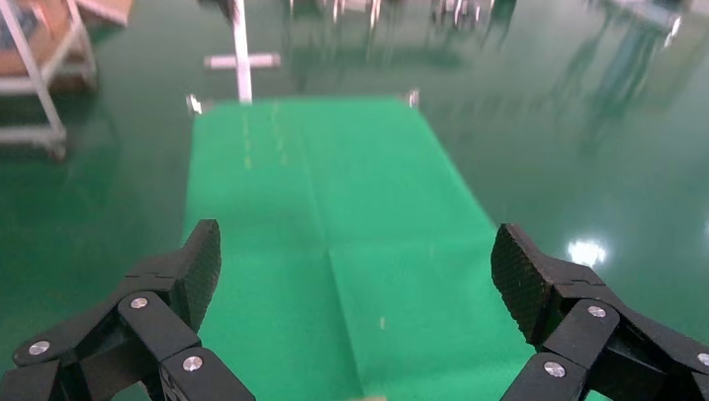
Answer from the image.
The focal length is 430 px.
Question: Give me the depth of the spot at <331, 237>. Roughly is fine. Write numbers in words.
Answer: seventy-nine centimetres

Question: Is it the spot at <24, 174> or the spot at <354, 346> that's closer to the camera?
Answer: the spot at <354, 346>

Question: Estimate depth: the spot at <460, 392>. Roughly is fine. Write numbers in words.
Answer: fifty-seven centimetres

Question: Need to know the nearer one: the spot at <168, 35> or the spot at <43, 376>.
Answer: the spot at <43, 376>

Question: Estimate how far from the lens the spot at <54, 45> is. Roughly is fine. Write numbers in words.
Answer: one hundred sixty-eight centimetres

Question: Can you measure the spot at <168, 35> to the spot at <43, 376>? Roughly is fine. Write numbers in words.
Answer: three hundred nine centimetres

